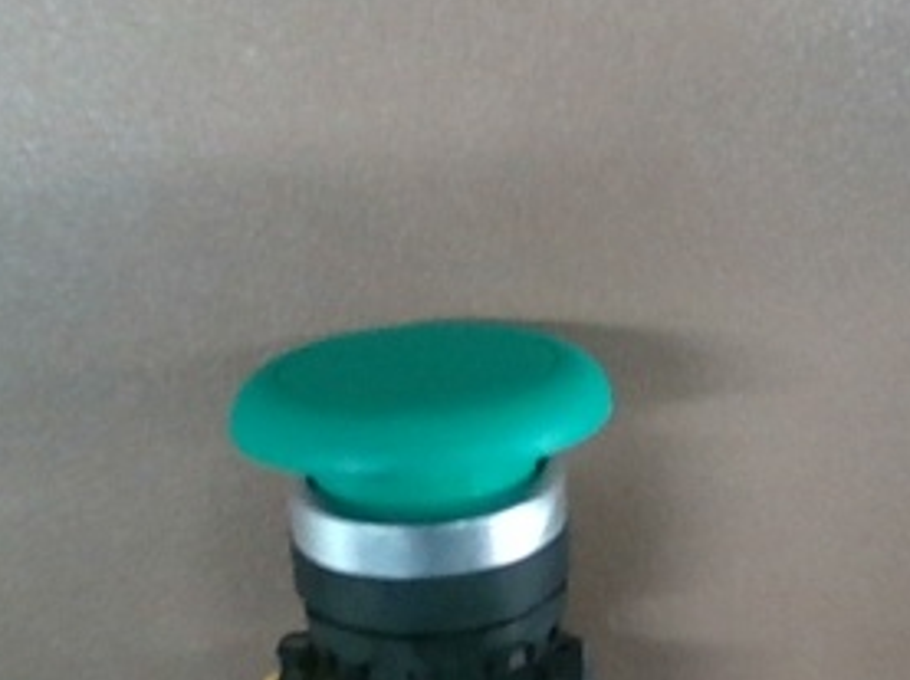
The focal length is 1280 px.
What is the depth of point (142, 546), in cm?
15.6
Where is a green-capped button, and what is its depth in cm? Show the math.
Pixel: (412, 418)
Edge pixels: (231, 422), (602, 422)
Size in pixels = 602 − 231 = 371 px
True size ≈ 3.7 cm
Distance = focal length × true size ÷ size in pixels = 1280 × 3.7 ÷ 371 = 12.8 cm
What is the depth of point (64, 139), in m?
0.144
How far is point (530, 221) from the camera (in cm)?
14.4
